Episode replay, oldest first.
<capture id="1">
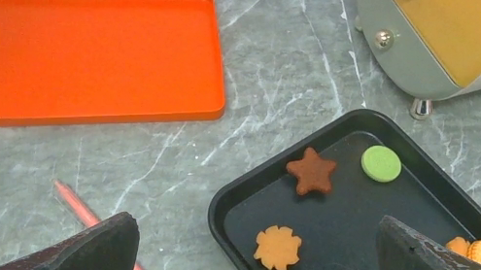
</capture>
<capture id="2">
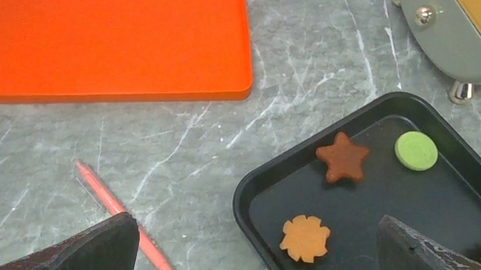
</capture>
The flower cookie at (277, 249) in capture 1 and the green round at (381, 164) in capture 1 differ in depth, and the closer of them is the flower cookie.
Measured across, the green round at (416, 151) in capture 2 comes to 4.4 centimeters.
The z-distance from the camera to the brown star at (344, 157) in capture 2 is 40.7 centimeters.
